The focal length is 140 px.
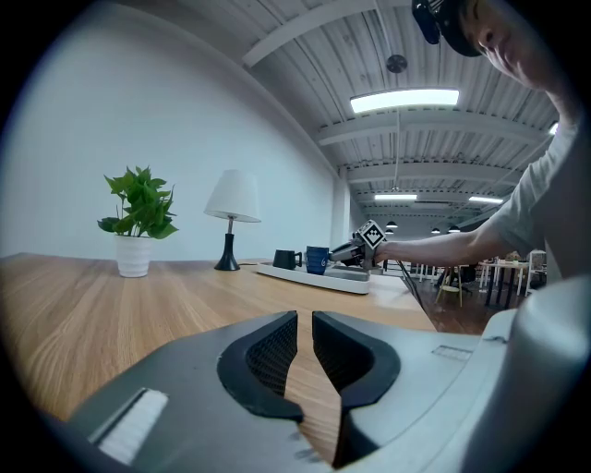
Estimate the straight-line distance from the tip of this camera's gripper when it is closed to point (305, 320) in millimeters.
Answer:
121

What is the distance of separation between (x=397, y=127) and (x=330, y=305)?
2.526 meters

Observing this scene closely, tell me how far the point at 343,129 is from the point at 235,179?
2405 millimetres

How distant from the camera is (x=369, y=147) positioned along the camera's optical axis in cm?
247.6

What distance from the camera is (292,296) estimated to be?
0.981 feet

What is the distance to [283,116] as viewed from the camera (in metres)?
1.662

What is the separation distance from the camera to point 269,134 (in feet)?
4.877

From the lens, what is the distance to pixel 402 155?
2416mm

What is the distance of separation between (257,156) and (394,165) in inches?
125.93

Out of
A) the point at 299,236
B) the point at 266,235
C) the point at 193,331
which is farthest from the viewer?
the point at 299,236

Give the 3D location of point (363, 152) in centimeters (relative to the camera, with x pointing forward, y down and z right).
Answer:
(270.2, -190.3, 149.3)

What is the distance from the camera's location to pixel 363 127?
1.744 meters

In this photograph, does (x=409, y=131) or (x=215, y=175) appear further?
(x=409, y=131)

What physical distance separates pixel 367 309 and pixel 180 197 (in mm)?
1245

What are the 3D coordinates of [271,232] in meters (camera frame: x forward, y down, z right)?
(1.623, -0.054, -0.309)

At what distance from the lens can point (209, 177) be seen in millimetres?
999

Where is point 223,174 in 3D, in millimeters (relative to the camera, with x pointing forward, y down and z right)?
(449, -229, -267)

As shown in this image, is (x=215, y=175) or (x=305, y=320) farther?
(x=215, y=175)

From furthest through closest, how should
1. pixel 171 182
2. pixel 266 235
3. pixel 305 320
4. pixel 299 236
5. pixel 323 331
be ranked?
pixel 299 236 → pixel 266 235 → pixel 171 182 → pixel 305 320 → pixel 323 331

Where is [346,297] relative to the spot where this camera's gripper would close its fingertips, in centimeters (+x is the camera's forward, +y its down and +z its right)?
(19.1, 9.0, 10.8)

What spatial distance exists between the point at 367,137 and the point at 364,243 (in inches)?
115.03

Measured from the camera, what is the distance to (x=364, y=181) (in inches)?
127.58

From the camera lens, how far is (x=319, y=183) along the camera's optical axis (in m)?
2.604

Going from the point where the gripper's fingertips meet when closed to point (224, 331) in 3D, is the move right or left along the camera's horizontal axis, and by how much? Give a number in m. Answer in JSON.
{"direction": "left", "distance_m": 0.050}

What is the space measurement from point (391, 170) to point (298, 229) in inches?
109.12

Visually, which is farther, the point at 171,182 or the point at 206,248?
the point at 206,248

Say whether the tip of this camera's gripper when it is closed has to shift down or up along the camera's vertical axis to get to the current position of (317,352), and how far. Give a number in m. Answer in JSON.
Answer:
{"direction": "down", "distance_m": 0.040}
